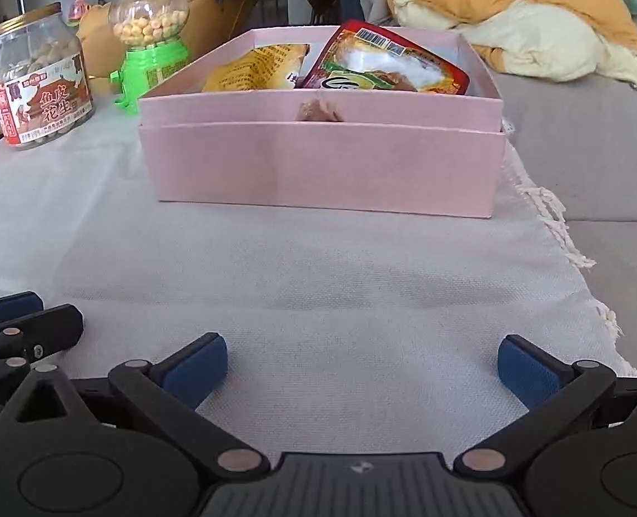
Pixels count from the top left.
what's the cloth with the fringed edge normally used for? covering a table
Please tell me the depth of pixel (607, 102) as seen from the camera. A rough figure will do. 55 centimetres
How far away does the yellow snack packet seen at (259, 74) sit from the point where this was shot? A rough figure will do. 24 centimetres
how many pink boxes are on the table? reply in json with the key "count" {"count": 1}
Compute the depth of the pink box seen at (320, 168) in camera coordinates. A rough figure will do. 21 centimetres
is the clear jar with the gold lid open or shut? shut
Determine the distance from the pink box seen at (320, 168) to the yellow snack packet seen at (259, 74). A rough figure will do. 9 centimetres
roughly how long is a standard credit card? about 8.6 cm
